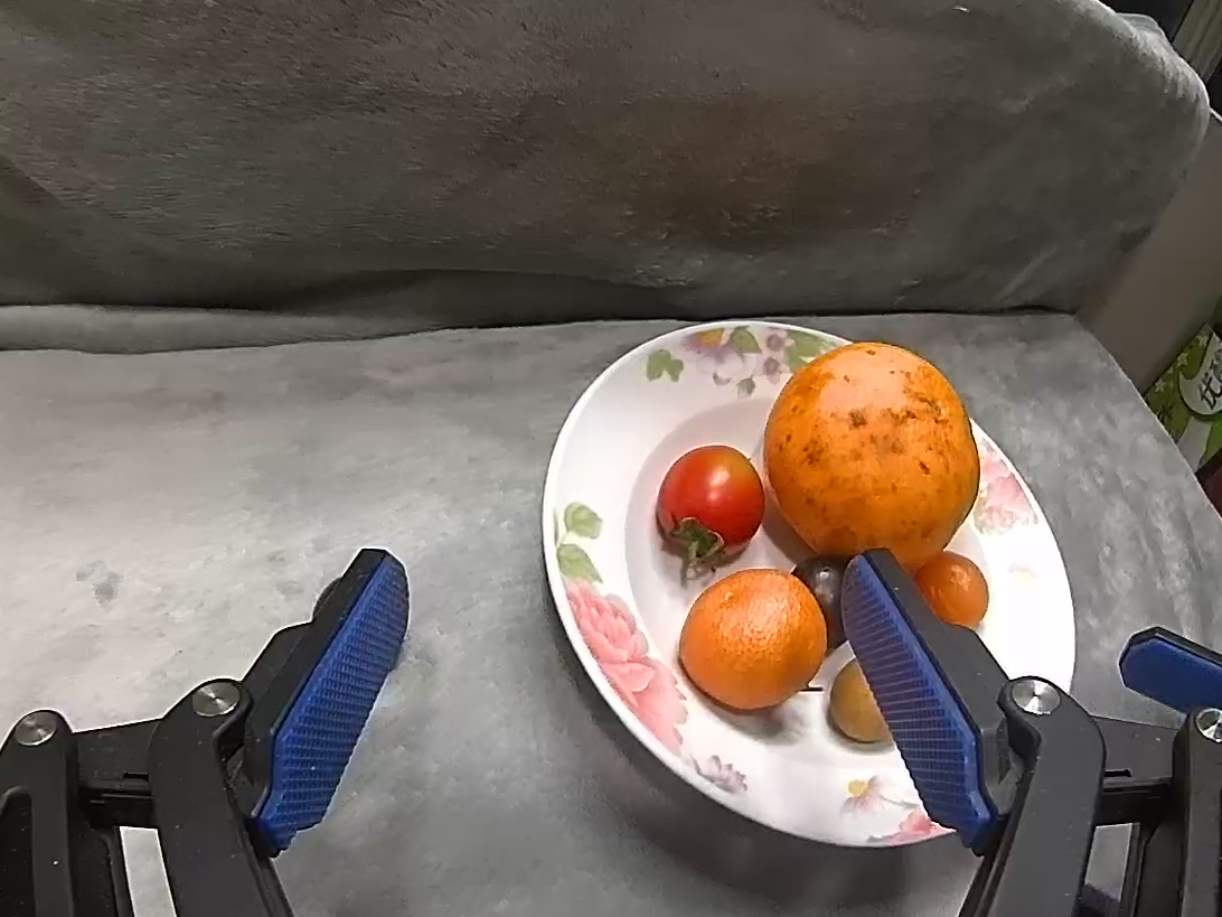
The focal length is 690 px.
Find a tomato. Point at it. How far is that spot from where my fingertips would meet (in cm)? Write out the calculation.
Where the fingertips would meet: pixel (623, 554), depth ≈ 13.1 cm
Tomato: pixel (710, 497), depth ≈ 19.1 cm
Forward = object depth - fingertip depth = 19.1 - 13.1 = 6.0 cm
Right of the fingertips ≈ 2.4 cm
Down from the fingertips ≈ 0.0 cm
Straight-line distance = √(forward² + right² + down²) = √(6.0² + 2.4² + 0.0²) = 6.5 cm
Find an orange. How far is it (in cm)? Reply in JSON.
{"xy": [753, 634], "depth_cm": 15.5}
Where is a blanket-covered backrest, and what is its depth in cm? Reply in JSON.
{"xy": [449, 21], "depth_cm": 15.9}
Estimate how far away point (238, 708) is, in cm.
7.0
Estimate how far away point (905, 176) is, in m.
0.266
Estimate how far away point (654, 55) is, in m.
0.186
